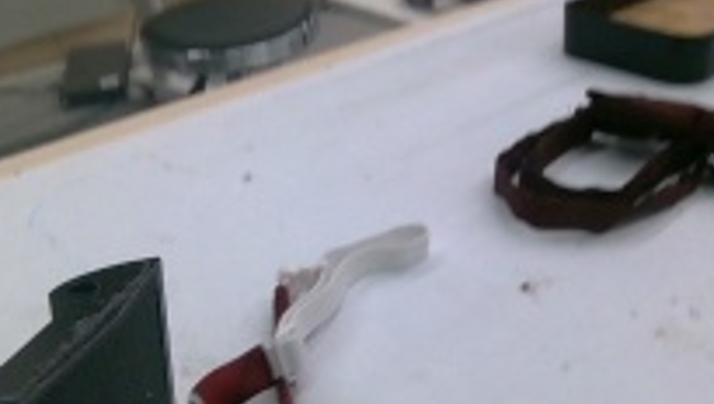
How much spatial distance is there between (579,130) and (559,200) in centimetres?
7.5

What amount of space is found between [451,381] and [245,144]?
0.685 feet

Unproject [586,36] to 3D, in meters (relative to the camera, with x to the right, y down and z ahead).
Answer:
(0.139, -0.099, 0.460)

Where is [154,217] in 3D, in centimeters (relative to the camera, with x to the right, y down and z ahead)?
(-9.1, 0.8, 34.7)

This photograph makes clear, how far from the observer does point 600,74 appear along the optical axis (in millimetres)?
450

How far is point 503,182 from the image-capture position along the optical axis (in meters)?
0.322

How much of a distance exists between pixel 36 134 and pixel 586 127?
198.6cm

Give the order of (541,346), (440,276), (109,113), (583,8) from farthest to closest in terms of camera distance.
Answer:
(109,113) → (583,8) → (440,276) → (541,346)

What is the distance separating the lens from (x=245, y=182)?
0.369 metres

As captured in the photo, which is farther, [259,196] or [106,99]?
[106,99]

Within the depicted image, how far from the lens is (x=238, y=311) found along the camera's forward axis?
28.2 centimetres

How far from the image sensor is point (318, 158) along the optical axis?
0.385 metres

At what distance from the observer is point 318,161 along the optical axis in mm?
382

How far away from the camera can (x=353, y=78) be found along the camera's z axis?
475mm

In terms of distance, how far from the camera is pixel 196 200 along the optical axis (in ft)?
1.178

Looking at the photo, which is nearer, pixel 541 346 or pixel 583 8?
pixel 541 346

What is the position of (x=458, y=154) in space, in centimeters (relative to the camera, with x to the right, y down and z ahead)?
(5.0, -2.3, 37.7)

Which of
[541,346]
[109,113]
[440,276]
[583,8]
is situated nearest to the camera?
[541,346]

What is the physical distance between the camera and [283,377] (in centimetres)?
23.7

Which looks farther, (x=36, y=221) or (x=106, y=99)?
(x=106, y=99)

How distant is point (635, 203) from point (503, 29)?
0.829 ft

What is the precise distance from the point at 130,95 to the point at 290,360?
2.125 meters

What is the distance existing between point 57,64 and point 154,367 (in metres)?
2.605
